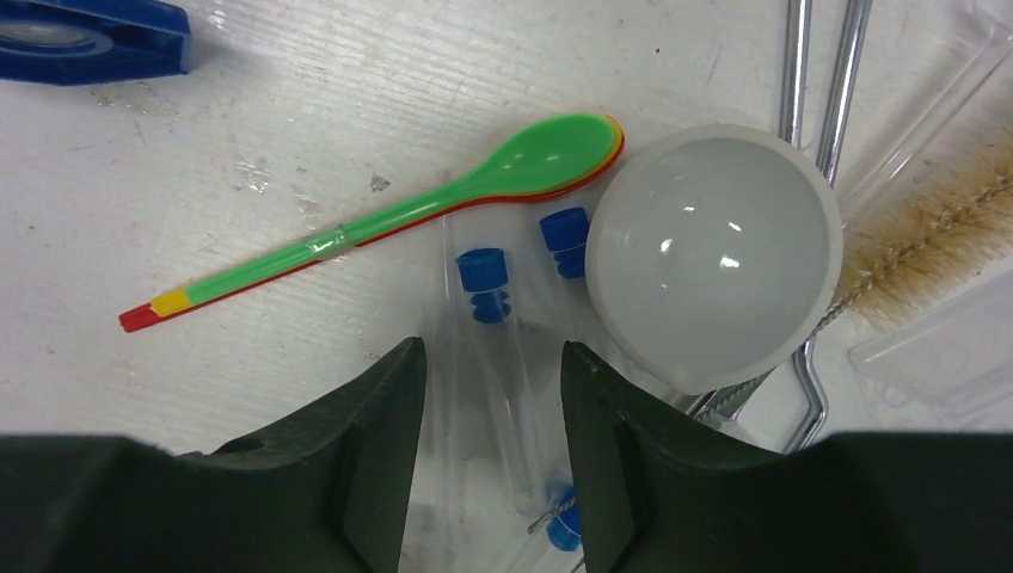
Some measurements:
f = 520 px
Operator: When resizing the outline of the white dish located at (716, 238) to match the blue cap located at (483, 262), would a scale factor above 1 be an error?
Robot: Yes
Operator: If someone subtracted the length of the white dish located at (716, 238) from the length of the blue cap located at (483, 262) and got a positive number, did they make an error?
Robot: Yes
